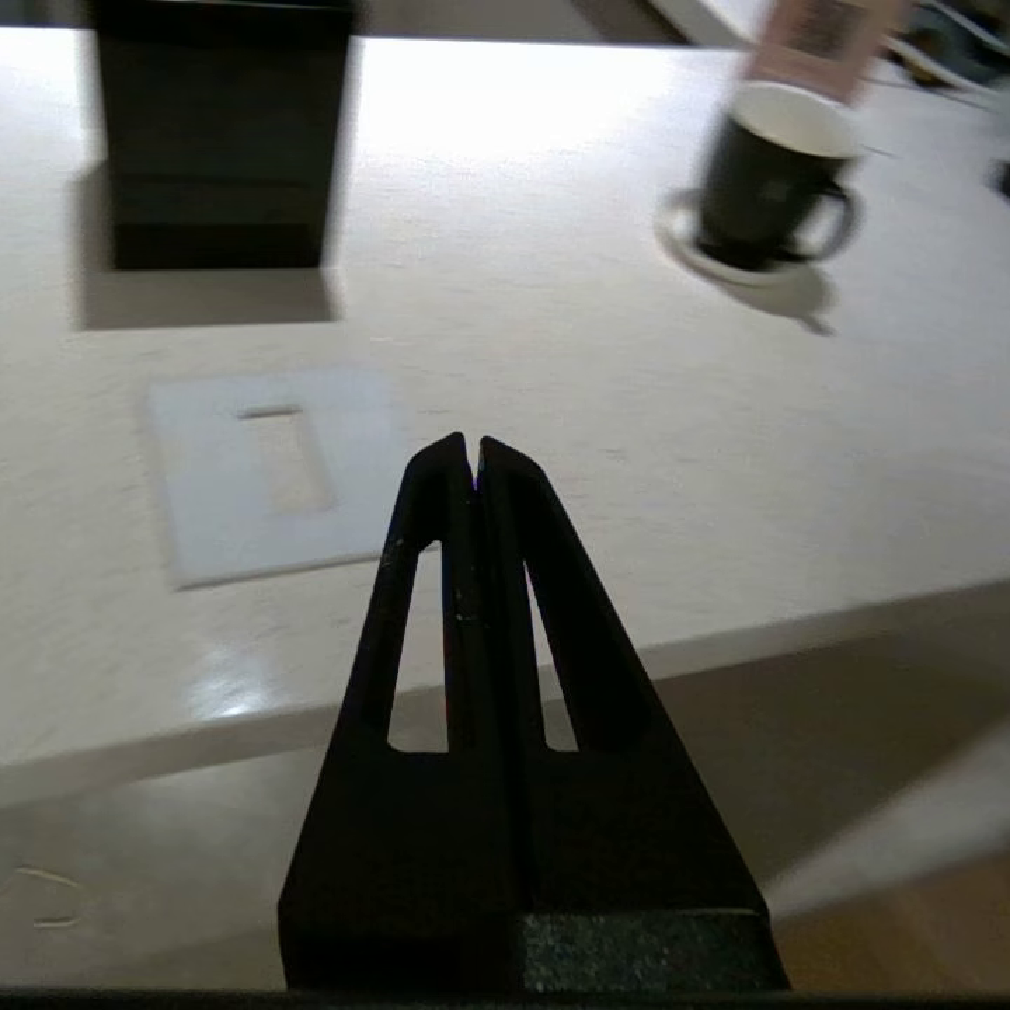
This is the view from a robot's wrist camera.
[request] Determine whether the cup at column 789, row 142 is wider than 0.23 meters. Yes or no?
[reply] no
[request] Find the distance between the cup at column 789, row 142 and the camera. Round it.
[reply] 61 centimeters
